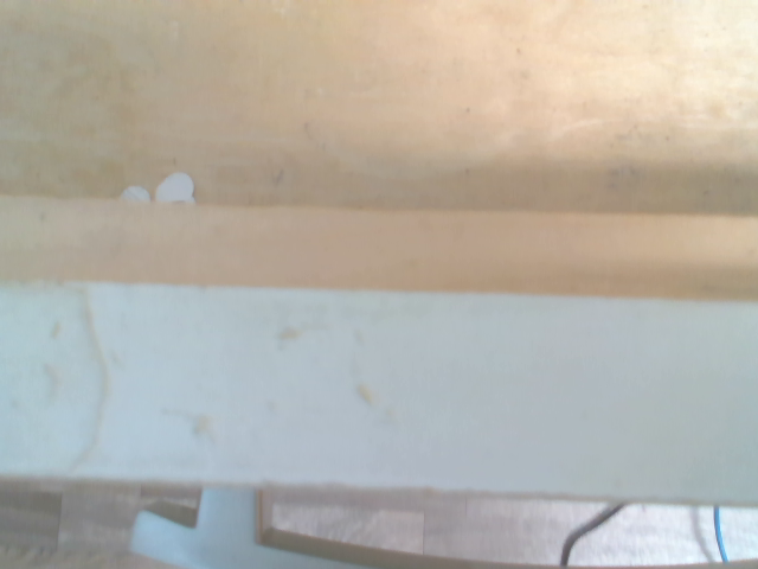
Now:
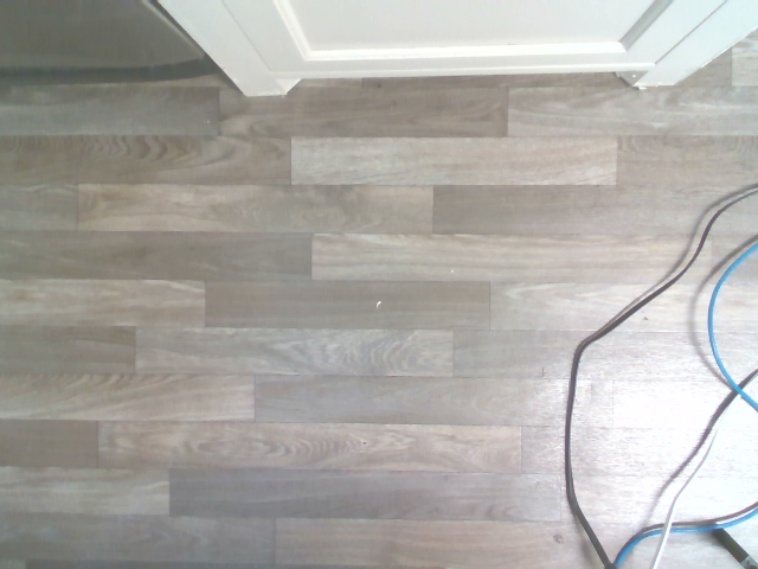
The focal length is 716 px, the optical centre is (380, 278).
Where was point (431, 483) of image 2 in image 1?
out of view
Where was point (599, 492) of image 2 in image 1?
out of view
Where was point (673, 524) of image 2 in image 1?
out of view
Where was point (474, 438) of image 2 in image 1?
out of view
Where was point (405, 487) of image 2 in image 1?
out of view
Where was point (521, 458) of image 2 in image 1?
out of view
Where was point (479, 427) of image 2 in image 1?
out of view
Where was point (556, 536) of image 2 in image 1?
out of view
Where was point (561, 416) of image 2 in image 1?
out of view
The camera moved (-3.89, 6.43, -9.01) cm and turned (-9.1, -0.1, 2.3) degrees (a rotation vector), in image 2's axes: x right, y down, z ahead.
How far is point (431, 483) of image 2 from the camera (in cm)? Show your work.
Match in image 1: out of view, so can't triangulate
Depth ≈ 100.0 cm
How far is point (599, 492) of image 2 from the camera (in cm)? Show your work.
Match in image 1: out of view, so can't triangulate
Depth ≈ 98.9 cm
